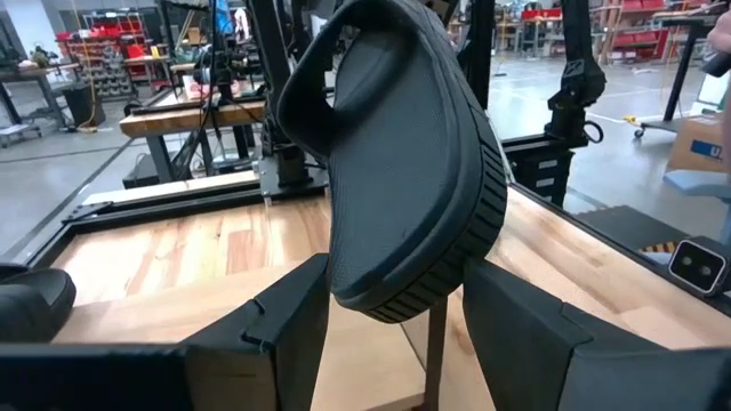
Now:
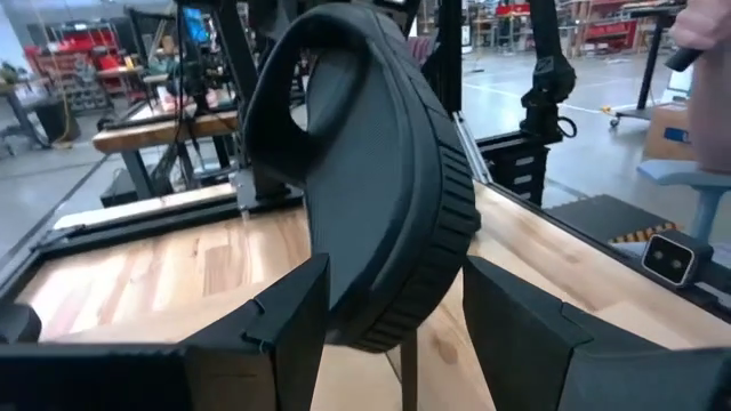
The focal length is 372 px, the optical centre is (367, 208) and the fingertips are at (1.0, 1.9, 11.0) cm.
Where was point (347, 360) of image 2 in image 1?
[367, 339]
